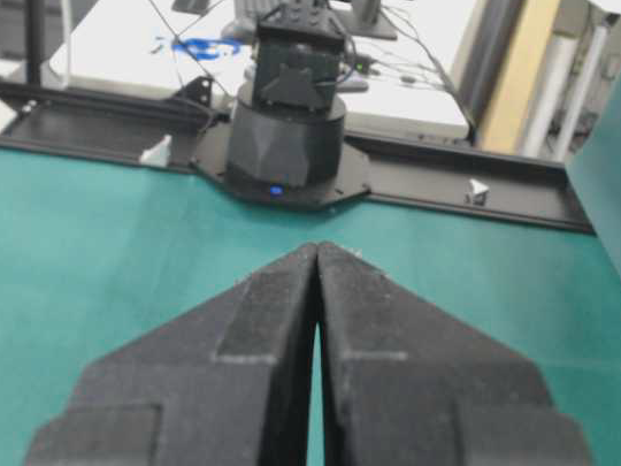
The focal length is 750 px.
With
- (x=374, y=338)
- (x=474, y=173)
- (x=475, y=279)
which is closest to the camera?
(x=374, y=338)

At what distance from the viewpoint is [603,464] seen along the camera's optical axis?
526 mm

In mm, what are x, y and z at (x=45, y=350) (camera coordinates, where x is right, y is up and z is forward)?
(-185, -82, 523)

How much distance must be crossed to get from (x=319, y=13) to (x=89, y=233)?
305 millimetres

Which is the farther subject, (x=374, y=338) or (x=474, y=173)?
(x=474, y=173)

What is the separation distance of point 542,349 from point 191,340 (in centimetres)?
57.9

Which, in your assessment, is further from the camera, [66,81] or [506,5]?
[506,5]

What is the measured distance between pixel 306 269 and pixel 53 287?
1.599 ft

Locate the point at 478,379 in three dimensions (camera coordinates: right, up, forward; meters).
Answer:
(0.019, -0.016, 0.084)

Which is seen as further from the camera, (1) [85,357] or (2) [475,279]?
(2) [475,279]

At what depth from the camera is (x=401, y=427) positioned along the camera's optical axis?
7.8 cm

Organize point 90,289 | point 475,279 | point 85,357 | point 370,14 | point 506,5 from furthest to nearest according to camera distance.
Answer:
point 506,5 → point 370,14 → point 475,279 → point 90,289 → point 85,357

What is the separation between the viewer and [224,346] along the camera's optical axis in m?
0.095

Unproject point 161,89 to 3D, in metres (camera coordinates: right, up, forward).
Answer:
(-0.196, 0.189, 0.989)

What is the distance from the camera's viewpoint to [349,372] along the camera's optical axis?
0.090 metres

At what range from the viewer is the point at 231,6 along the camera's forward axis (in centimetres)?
136.7

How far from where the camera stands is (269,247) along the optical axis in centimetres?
68.9

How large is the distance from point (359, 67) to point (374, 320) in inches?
44.47

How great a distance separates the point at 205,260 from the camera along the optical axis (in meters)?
0.654

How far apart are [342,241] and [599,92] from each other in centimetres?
165.4

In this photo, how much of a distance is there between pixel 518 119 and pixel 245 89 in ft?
4.679

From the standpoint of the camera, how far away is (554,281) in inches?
28.70

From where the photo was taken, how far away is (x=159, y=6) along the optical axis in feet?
4.249
